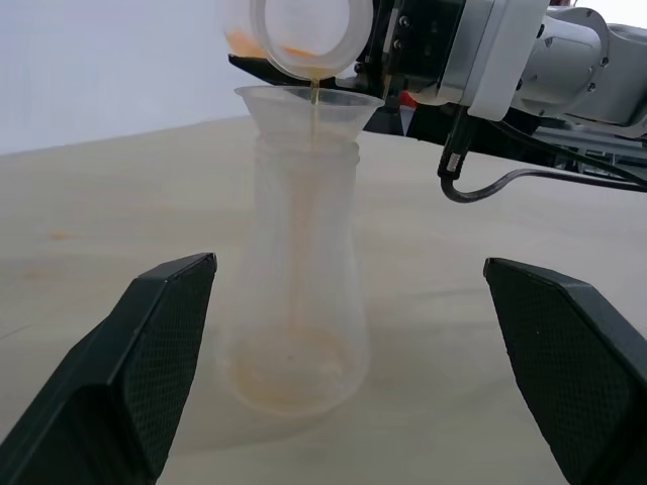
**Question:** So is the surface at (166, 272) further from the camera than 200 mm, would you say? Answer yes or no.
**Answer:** no

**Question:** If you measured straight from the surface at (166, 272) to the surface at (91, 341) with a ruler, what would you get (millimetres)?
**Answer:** around 20 mm

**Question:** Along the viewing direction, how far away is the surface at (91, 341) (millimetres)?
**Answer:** around 61 mm

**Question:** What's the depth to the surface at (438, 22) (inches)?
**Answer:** around 6.6 in

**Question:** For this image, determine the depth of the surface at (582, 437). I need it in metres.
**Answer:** around 0.065 m

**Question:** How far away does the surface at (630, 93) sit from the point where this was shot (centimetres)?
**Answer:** around 22.0 cm

